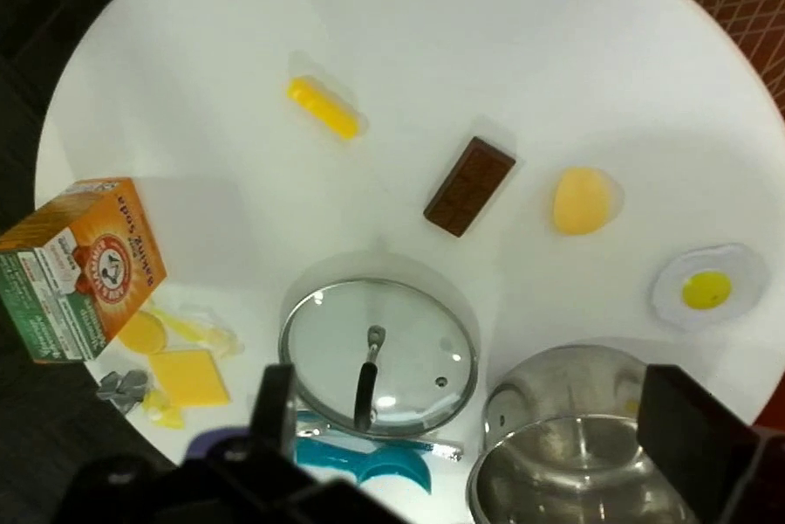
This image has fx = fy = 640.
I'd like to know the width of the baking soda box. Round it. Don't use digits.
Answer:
twelve centimetres
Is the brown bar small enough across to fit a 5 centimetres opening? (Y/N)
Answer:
Y
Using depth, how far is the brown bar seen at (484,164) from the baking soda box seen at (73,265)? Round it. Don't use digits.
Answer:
twenty-eight centimetres
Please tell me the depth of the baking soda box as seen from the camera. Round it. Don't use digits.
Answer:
forty-two centimetres
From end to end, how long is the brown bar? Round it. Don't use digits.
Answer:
seven centimetres
